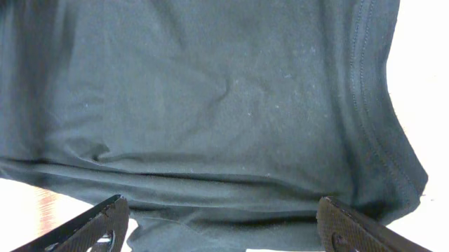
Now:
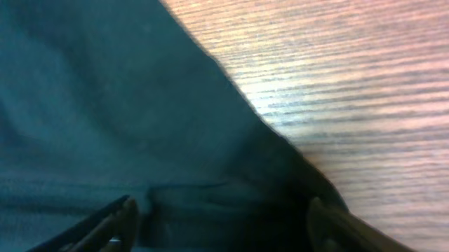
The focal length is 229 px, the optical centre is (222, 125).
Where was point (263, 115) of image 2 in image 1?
out of view
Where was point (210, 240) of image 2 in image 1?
out of view
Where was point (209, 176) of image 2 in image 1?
out of view
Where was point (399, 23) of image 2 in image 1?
out of view
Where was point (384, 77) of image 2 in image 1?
out of view
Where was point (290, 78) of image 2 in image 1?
out of view
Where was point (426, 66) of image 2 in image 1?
out of view
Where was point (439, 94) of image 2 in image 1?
out of view
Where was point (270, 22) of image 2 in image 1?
out of view
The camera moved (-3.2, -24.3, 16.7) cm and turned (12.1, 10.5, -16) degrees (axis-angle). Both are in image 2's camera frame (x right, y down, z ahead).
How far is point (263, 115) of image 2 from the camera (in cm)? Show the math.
Same point in image 1: out of view, so can't triangulate
Depth ≈ 11.0 cm
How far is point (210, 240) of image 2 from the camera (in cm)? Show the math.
Same point in image 1: out of view, so can't triangulate
Depth ≈ 10.3 cm
